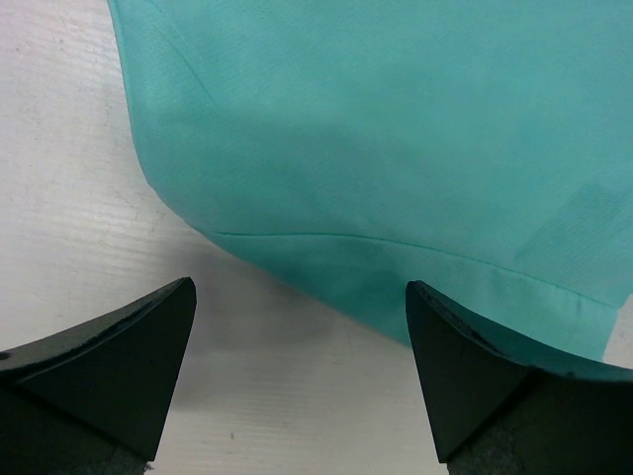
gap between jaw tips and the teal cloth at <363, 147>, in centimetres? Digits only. 5.9
